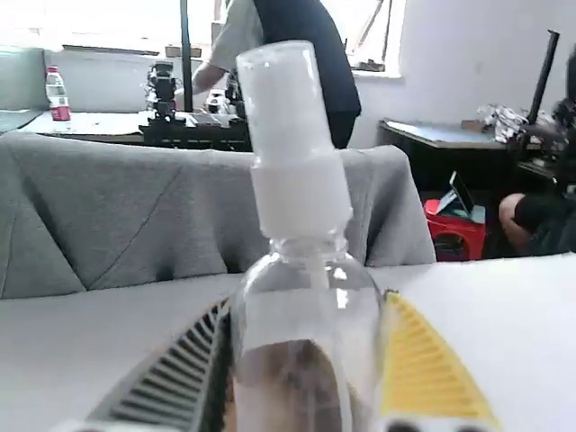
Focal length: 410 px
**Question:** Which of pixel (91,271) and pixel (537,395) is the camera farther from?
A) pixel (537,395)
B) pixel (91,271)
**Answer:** B

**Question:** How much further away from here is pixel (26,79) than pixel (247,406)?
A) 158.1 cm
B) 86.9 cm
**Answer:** A

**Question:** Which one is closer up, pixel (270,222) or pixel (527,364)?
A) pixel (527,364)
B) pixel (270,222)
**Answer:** B

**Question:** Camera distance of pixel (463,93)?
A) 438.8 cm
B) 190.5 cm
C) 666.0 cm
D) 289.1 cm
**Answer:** D

